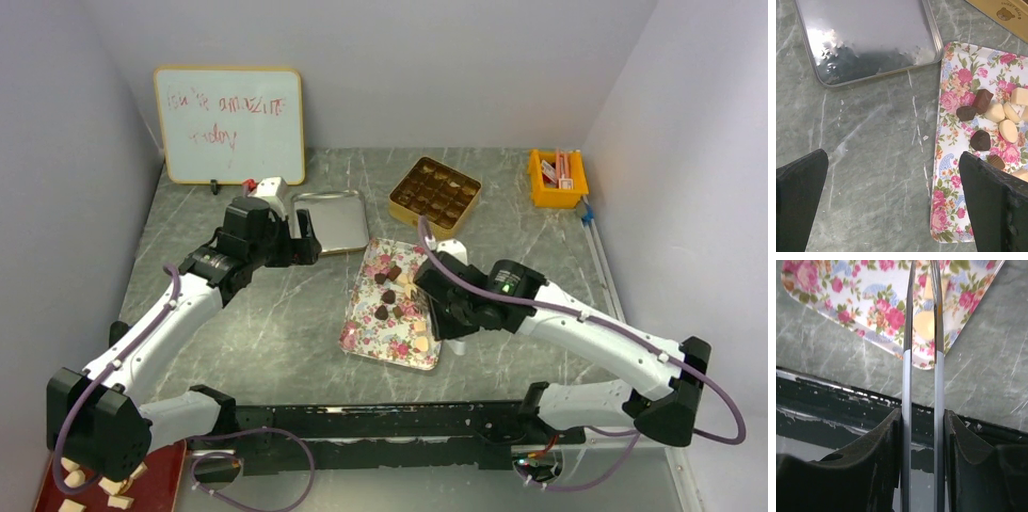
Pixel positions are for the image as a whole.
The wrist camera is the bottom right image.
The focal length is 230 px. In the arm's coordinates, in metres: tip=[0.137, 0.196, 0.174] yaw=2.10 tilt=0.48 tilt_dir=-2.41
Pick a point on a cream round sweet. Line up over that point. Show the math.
Cream round sweet: pixel (923, 323)
Going straight down, the gripper lands at: (943, 350)
Offset right in the image ≈ -0.023 m
Offset up in the image ≈ 0.038 m
Image right, in the arm's axes = (cos(yaw), sin(yaw)) = (cos(2.10), sin(2.10)) = (-0.505, 0.863)
Image up, in the arm's axes = (-sin(yaw), cos(yaw)) = (-0.863, -0.505)
Move = offset right * image right + offset up * image up = -0.023 * (-0.505, 0.863) + 0.038 * (-0.863, -0.505) = (-0.021, -0.039) m
Target = tip + move = (0.137, 0.196) + (-0.021, -0.039) = (0.116, 0.157) m
Length of the move = sqrt((-0.021)^2 + (-0.039)^2) = 0.044 m
Lined up before moving (within 0.02 m)? 0.044 >= 0.02, so no
